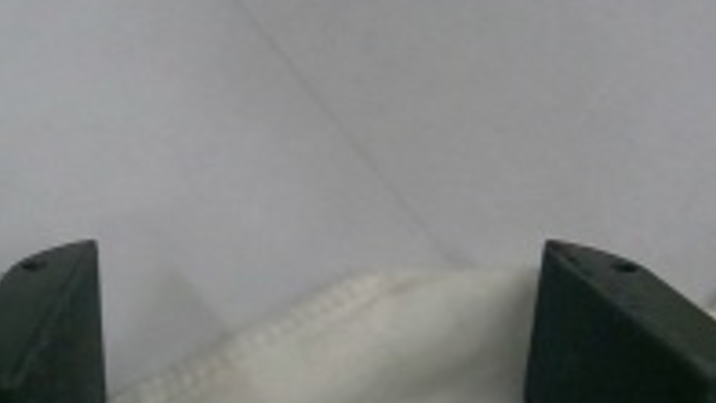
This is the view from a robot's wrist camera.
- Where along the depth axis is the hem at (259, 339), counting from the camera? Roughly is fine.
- The hem at (259, 339) sits about 11 cm away.
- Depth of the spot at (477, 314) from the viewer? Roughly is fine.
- 12 cm, roughly.
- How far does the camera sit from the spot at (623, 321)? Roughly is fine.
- About 8 cm from the camera.
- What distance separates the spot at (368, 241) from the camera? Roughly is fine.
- Approximately 12 cm.
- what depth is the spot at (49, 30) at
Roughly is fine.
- 13 cm.
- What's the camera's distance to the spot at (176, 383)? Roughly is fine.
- Maybe 11 cm.
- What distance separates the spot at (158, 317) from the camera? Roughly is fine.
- Maybe 11 cm.
